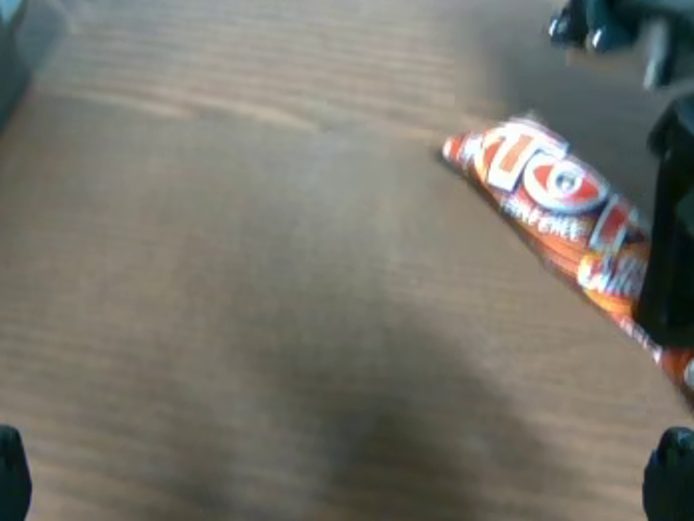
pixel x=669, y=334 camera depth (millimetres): 222
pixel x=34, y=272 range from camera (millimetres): 245
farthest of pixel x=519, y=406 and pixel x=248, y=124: pixel x=248, y=124
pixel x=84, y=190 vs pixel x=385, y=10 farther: pixel x=385, y=10
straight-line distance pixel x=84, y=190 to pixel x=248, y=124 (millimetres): 80
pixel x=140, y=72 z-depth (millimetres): 321
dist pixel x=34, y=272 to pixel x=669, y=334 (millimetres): 231
